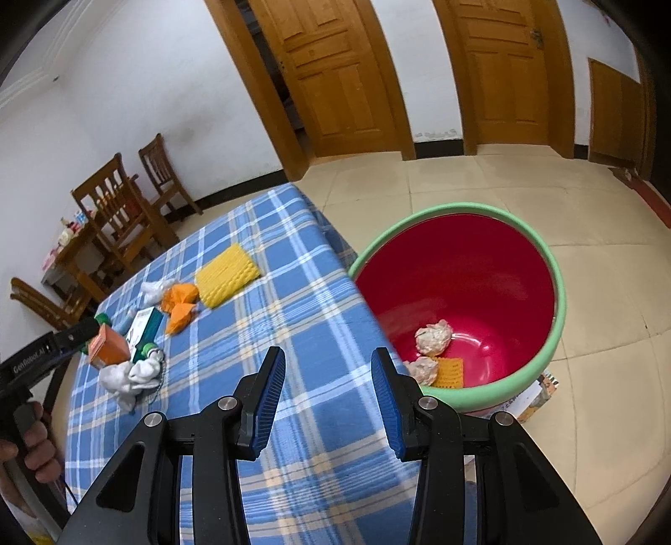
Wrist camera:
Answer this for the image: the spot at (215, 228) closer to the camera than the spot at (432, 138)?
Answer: yes
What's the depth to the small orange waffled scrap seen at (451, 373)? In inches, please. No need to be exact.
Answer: 15 inches
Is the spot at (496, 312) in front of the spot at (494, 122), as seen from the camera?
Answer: yes
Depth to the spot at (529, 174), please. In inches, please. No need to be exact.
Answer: 44 inches
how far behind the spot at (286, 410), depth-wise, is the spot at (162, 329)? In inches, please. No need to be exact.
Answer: 5 inches
